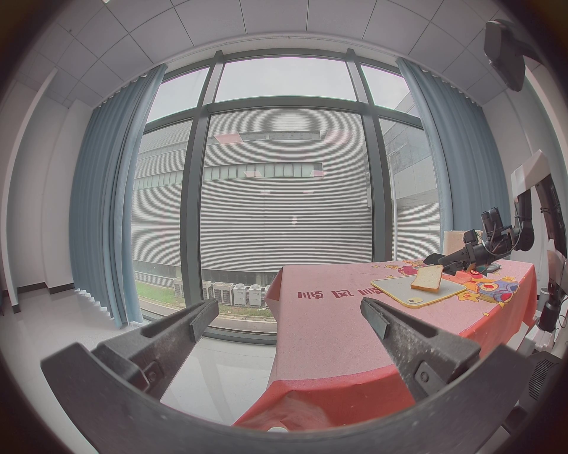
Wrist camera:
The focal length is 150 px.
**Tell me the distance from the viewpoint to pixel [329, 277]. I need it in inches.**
I'd estimate 20.3 inches.

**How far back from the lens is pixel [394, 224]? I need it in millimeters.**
Looks like 1105 millimeters.

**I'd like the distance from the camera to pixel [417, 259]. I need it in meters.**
About 0.690 meters.

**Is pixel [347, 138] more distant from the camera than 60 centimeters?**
yep

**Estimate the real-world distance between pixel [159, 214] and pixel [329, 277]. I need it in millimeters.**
Roughly 1429 millimeters.

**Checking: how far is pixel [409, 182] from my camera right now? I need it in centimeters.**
110.9 centimeters.

